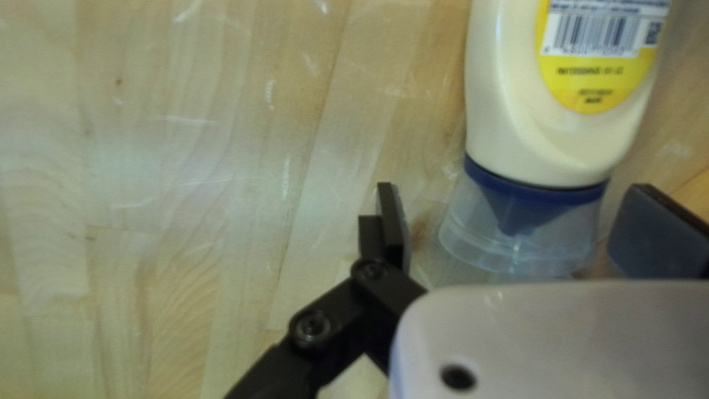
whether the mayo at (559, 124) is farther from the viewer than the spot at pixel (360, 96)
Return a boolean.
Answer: false
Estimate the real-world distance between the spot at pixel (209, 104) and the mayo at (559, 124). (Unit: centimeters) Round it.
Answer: about 12 centimeters
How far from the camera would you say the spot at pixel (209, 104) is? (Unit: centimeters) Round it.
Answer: about 15 centimeters
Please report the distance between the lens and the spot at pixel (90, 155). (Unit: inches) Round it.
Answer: about 6 inches
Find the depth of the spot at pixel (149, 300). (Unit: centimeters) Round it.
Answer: about 19 centimeters
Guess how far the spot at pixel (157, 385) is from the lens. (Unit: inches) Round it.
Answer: about 9 inches
